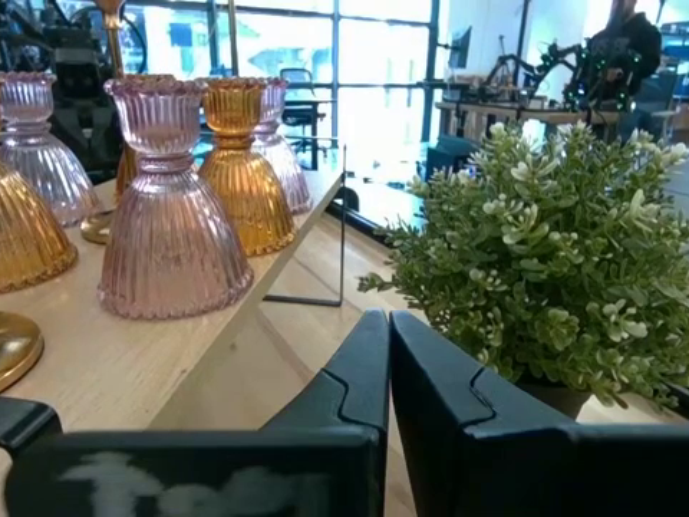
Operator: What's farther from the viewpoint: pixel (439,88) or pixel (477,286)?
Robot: pixel (439,88)
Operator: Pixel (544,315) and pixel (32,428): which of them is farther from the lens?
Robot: pixel (544,315)
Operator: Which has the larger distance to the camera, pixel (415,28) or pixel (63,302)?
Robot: pixel (415,28)
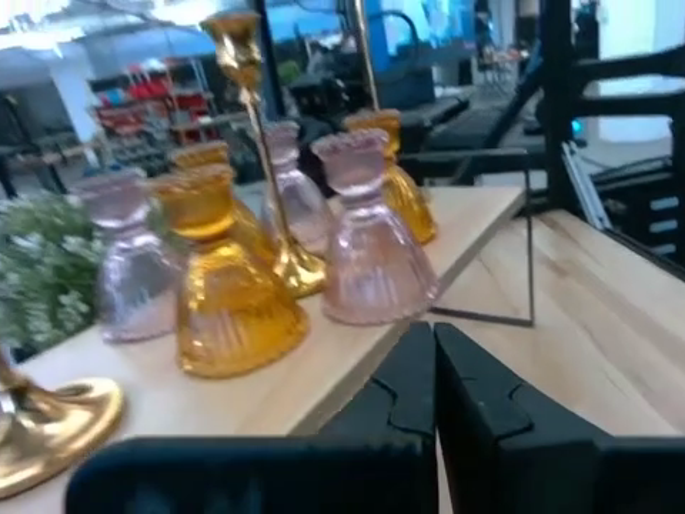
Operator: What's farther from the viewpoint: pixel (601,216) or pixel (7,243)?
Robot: pixel (601,216)
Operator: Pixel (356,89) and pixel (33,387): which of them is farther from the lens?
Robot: pixel (356,89)
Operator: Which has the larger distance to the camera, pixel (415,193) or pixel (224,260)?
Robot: pixel (415,193)
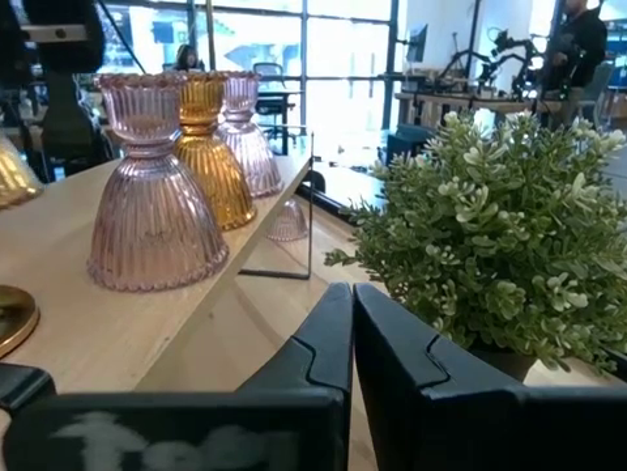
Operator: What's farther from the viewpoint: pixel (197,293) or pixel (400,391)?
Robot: pixel (197,293)
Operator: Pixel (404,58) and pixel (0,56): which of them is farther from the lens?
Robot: pixel (404,58)
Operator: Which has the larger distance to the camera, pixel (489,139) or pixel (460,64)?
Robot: pixel (460,64)
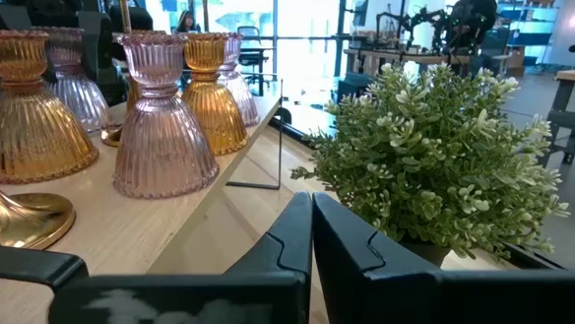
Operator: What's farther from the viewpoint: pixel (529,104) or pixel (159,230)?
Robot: pixel (529,104)
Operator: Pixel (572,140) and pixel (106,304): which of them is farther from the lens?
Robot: pixel (572,140)
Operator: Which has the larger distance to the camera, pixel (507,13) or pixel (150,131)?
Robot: pixel (507,13)
